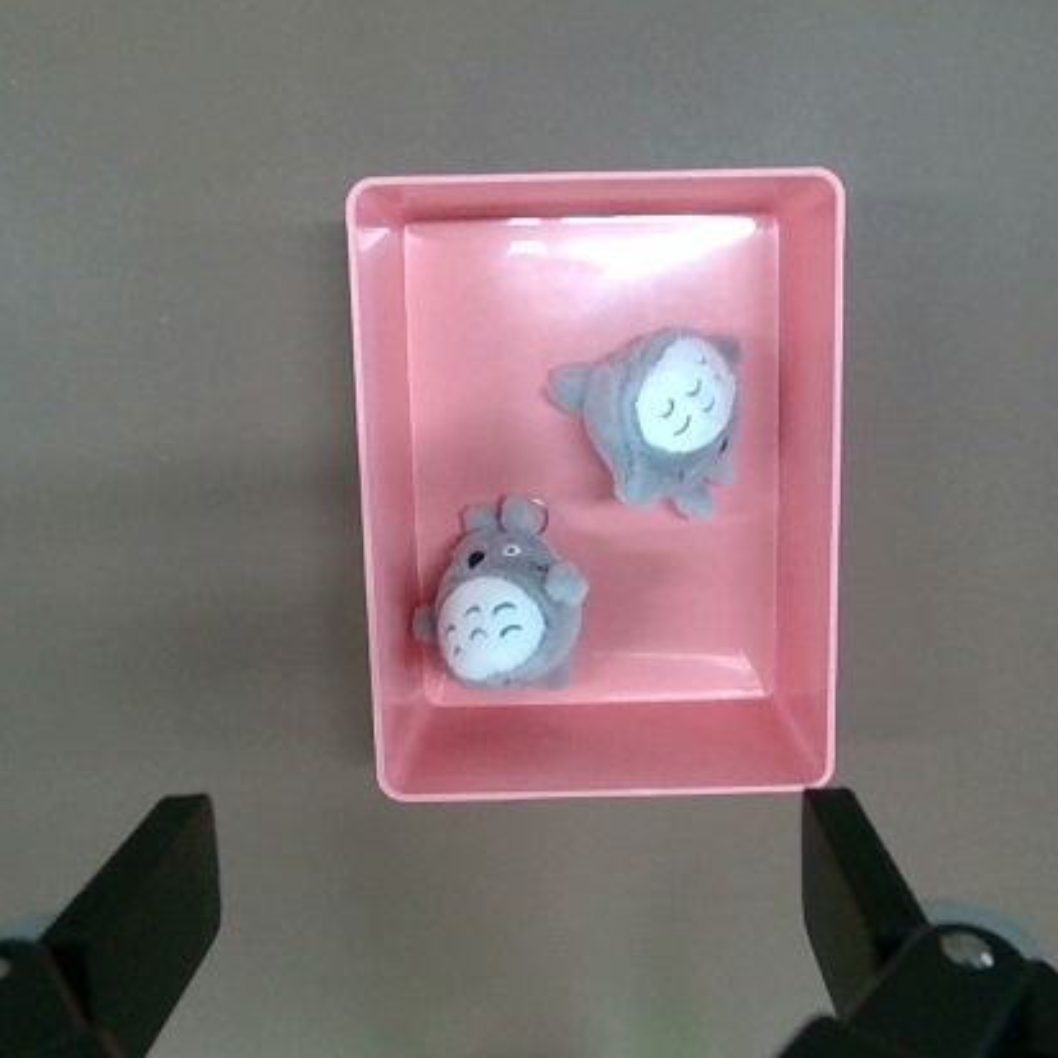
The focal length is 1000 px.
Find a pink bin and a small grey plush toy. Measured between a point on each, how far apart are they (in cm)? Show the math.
Pink bin: at (493, 277), depth ≈ 58.1 cm
Small grey plush toy: at (503, 623), depth ≈ 53.6 cm
Offset in the image plane ≈ 19.5 cm
Depth offset = 58.1 − 53.6 = 4.5 cm
Straight-line distance = √(offset in the image plane² + depth offset²) = √(19.5² + 4.5²) = 20.0 cm
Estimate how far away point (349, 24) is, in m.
0.560
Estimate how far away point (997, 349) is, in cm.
58.8
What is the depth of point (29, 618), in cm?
61.2
